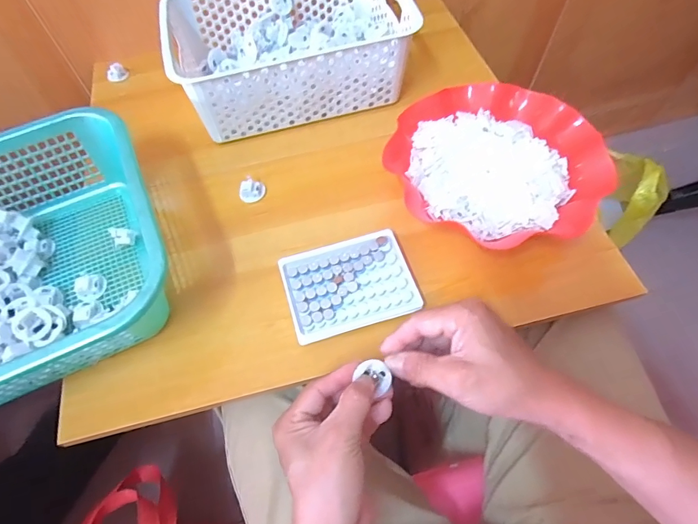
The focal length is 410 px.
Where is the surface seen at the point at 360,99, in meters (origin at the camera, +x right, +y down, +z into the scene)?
(0.014, -0.221, 0.564)

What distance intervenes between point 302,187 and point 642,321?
30.77 inches

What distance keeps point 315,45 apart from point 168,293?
37.5 cm

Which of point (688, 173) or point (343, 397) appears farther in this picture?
point (688, 173)

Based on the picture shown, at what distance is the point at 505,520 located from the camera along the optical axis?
0.44 metres

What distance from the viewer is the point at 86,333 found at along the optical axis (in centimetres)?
32.3

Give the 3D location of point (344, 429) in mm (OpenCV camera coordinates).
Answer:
(-4, 119, 294)

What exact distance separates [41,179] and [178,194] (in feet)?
0.53

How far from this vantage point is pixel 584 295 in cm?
46.7

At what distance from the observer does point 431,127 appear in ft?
1.64

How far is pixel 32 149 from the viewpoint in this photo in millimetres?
466

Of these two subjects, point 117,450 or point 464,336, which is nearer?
point 464,336

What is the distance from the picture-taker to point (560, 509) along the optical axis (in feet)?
1.36

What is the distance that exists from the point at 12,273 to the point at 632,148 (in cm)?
150.7

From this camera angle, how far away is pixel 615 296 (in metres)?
0.46

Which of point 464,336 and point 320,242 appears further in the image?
point 320,242

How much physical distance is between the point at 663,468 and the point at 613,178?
272 millimetres

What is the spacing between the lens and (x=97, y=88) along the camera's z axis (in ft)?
2.10

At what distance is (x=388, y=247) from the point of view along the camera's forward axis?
45.6 cm

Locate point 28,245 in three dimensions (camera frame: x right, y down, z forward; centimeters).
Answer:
(-37.7, -1.9, 46.6)

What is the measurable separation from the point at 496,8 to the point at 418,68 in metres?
0.30

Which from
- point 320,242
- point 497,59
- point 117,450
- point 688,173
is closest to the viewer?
point 320,242

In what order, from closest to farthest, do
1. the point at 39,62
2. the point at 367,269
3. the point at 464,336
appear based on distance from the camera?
1. the point at 464,336
2. the point at 367,269
3. the point at 39,62
